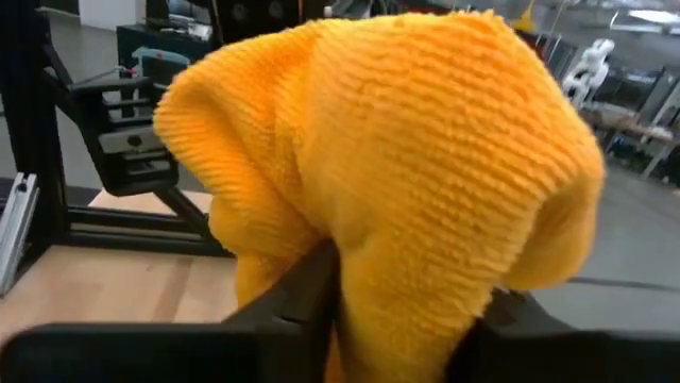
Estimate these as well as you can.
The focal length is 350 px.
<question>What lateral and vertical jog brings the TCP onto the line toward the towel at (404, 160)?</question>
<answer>right by 0.001 m; up by 0.039 m</answer>
